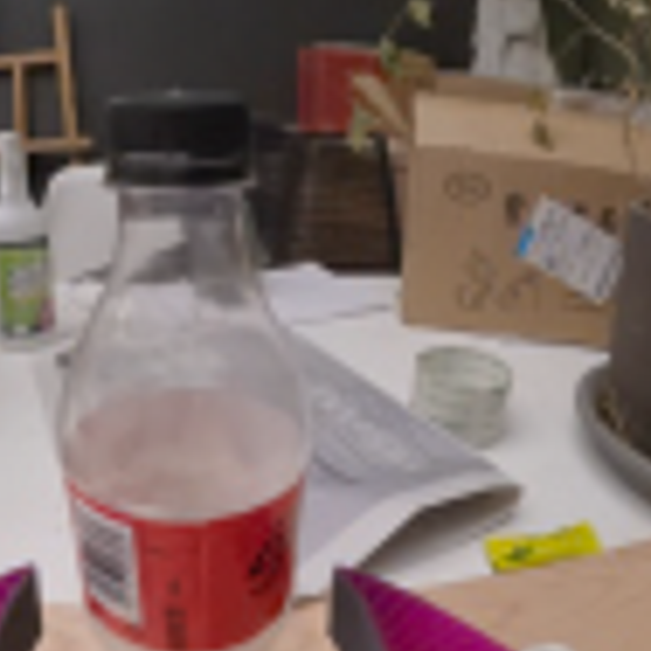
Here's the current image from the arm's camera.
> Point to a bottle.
183,495
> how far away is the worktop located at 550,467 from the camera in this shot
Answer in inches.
The depth is 17.8 inches.
